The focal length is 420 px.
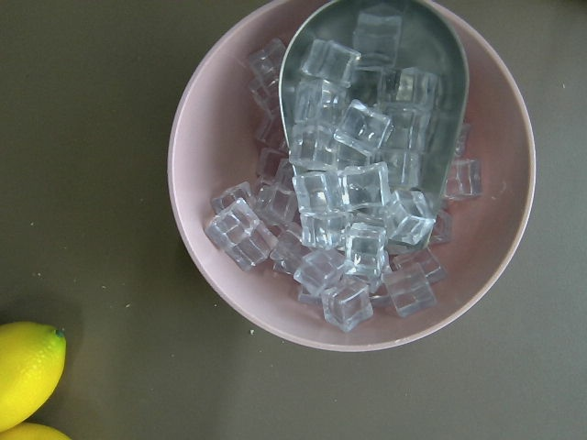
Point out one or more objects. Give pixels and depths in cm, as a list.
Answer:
- lemon (23,370): 28.1 cm

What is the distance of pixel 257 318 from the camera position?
0.762 ft

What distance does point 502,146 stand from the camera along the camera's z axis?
0.811 ft

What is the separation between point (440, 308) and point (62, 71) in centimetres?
32.0

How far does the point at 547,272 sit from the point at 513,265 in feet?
0.09

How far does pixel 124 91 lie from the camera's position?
326mm

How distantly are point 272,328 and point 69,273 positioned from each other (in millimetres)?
192

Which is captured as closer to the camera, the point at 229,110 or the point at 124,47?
the point at 229,110

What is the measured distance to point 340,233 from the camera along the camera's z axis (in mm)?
242

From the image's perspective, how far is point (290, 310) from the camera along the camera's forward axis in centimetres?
26.1

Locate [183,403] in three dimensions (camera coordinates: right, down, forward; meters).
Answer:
(-0.086, 0.145, 0.331)

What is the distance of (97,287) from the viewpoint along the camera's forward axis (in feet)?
1.08

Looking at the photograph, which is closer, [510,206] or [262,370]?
[510,206]

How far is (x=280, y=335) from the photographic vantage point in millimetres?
232

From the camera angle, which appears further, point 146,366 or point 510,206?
point 146,366

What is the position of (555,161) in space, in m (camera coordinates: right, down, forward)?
(0.199, -0.043, 0.323)

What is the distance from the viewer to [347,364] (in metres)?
0.33

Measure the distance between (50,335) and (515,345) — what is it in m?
0.34
